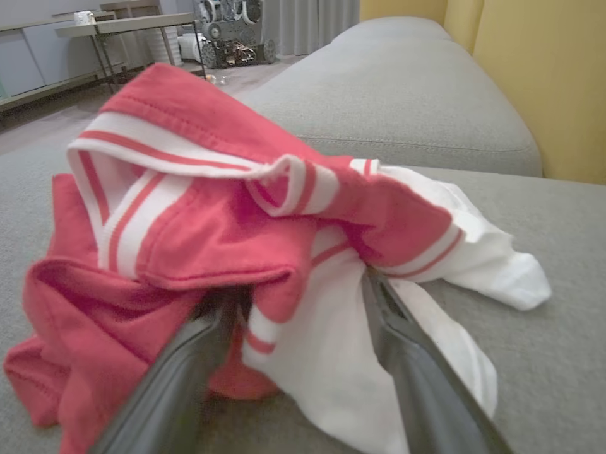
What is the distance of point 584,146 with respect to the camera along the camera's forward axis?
413 mm

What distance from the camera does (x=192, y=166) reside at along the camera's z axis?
10.0 centimetres

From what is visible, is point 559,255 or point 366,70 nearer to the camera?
point 559,255

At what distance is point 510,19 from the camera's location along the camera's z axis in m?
0.816

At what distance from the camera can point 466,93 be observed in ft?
1.938

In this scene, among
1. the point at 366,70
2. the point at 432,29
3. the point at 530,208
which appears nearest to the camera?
the point at 530,208

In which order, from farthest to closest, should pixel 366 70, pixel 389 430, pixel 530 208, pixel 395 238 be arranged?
1. pixel 366 70
2. pixel 530 208
3. pixel 395 238
4. pixel 389 430

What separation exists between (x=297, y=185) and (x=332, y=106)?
496 millimetres

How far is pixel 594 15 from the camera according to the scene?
0.425 metres

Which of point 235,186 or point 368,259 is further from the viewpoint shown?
point 368,259

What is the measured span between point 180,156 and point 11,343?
5.49 inches

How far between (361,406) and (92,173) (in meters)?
0.123

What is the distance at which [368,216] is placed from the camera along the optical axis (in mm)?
113

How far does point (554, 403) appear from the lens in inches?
4.43

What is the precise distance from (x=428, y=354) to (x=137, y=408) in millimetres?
65

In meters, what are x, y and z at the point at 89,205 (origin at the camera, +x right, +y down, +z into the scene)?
(-0.078, -0.008, 0.111)

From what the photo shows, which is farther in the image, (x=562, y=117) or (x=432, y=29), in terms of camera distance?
(x=432, y=29)

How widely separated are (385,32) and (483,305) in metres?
1.615

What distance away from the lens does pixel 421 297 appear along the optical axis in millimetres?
133

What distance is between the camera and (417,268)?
140mm

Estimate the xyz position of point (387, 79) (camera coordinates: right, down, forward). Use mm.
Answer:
(167, -291, 640)

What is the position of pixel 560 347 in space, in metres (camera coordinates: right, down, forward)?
(0.114, 0.053, 0.132)

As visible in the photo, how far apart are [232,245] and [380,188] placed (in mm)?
54
